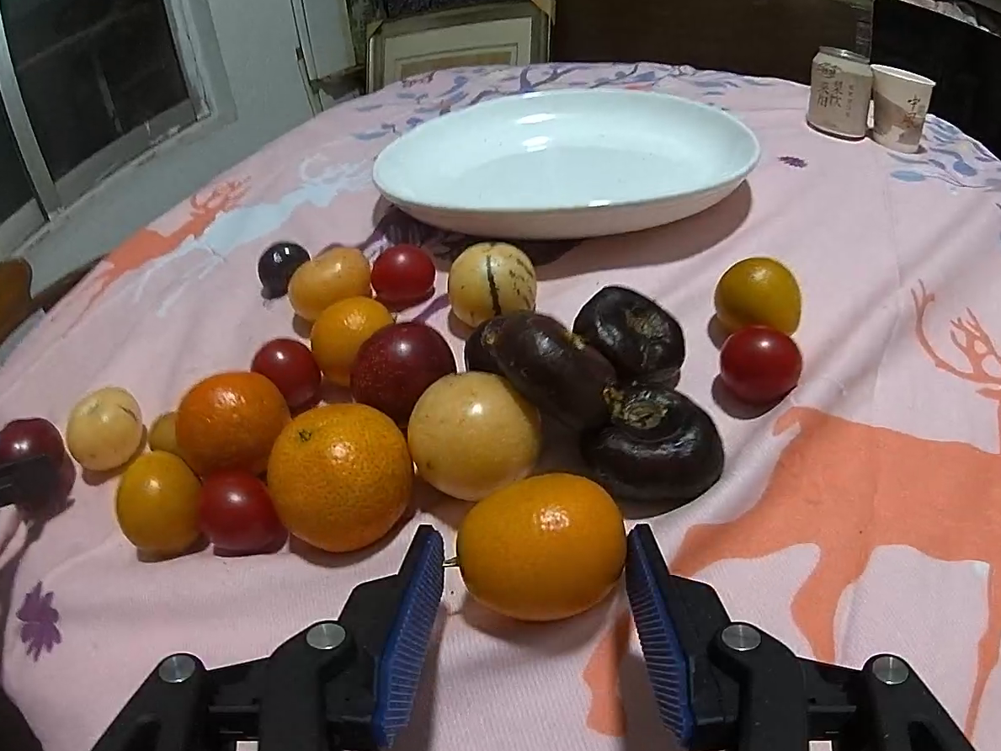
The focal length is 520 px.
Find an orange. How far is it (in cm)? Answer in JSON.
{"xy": [542, 546], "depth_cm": 11.1}
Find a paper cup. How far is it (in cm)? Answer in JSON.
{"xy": [902, 106], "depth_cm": 34.9}
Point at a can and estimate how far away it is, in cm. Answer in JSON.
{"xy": [838, 92], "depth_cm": 36.9}
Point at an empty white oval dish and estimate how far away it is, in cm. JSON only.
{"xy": [567, 159], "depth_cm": 34.5}
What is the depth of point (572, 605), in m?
0.114
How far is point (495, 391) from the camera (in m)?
0.149
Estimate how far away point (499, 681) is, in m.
0.121
